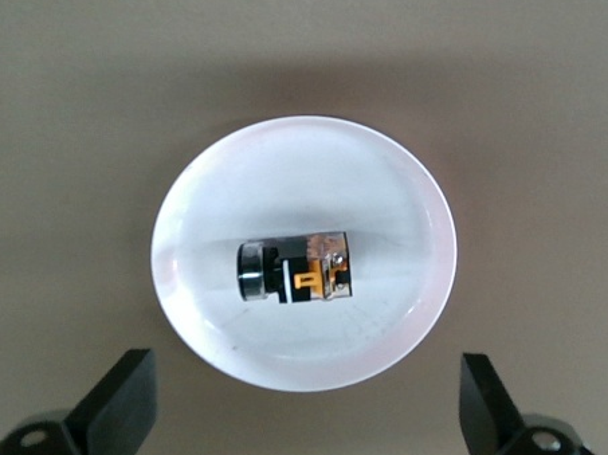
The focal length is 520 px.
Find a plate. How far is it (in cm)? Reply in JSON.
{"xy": [291, 175], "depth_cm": 31.7}
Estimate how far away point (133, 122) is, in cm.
30.3
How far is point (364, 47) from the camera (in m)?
0.301
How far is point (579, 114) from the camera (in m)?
0.323
